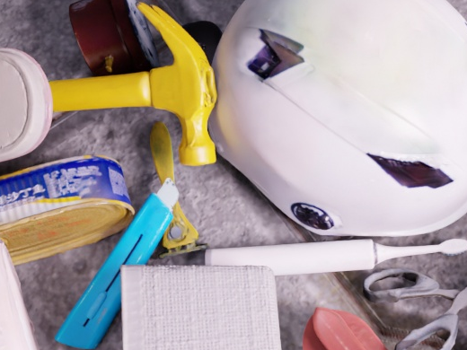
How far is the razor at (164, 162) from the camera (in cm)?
71.5
